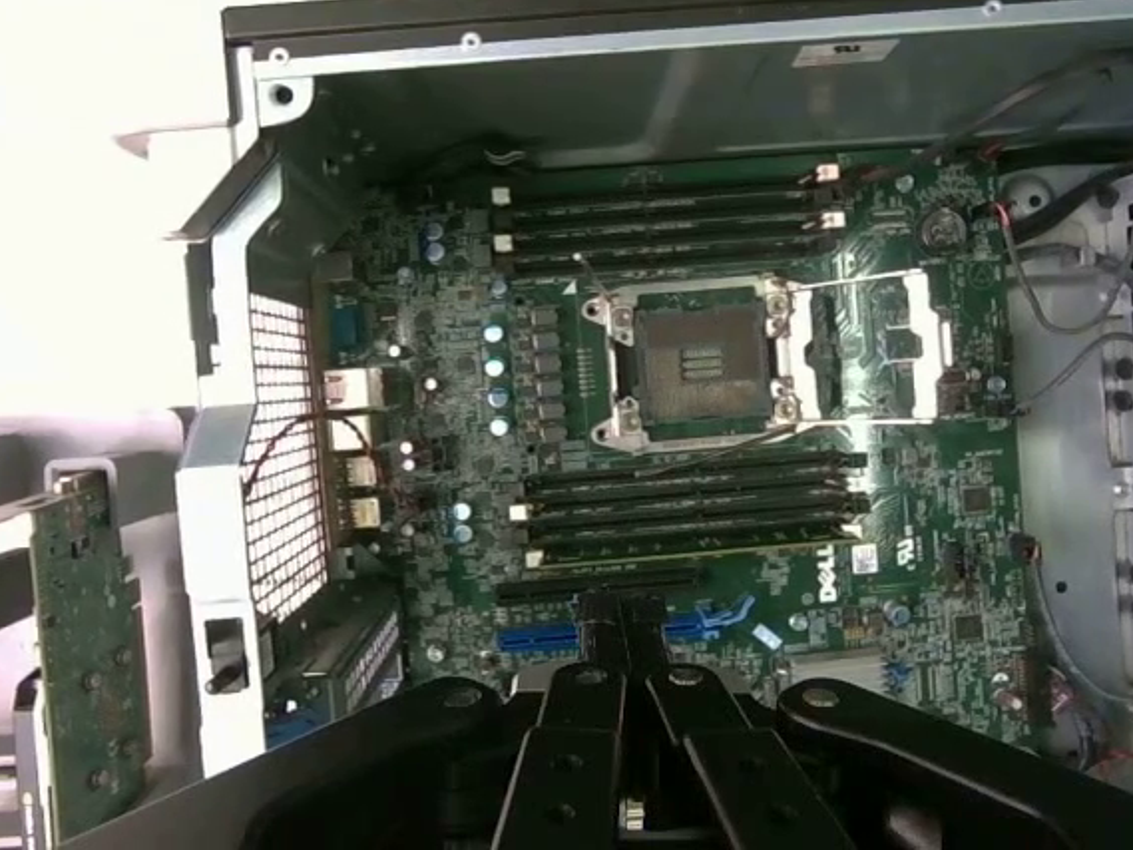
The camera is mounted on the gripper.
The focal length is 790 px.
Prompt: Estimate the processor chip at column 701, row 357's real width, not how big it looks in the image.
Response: 5.8 cm

